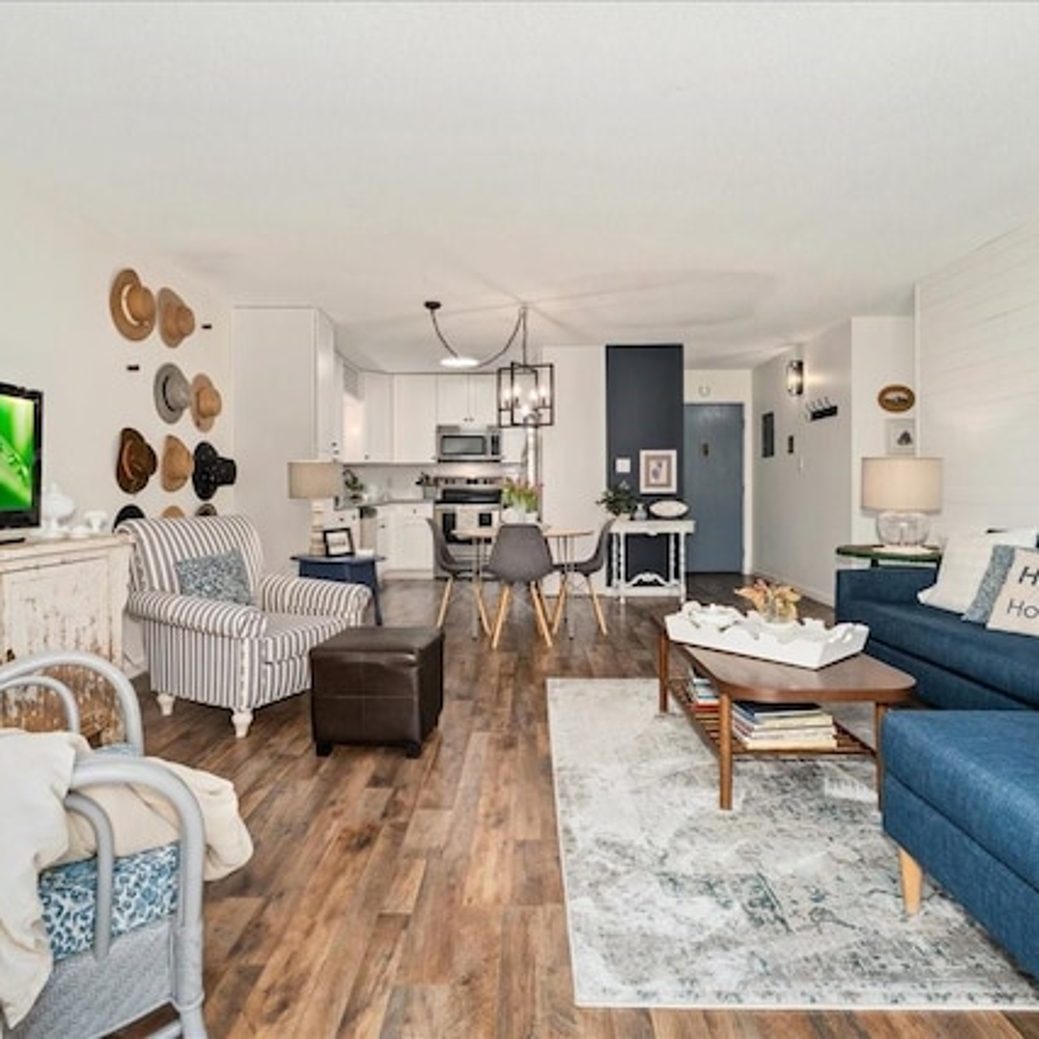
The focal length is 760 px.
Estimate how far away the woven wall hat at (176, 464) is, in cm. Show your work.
Opposite edges: (177, 436), (171, 493)
Real size ≈ 37.8 cm
Size in pixels = √((177 − 171)² + (493 − 436)²) = 57 px
Distance = focal length × real size ÷ size in pixels = 760 × 37.8 ÷ 57 = 504.0 cm
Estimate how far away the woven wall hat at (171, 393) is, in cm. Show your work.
Opposite edges: (170, 362), (170, 424)
Real size ≈ 40.4 cm
Size in pixels = 424 − 362 = 62 px
Distance = focal length × real size ÷ size in pixels = 760 × 40.4 ÷ 62 = 495.2 cm
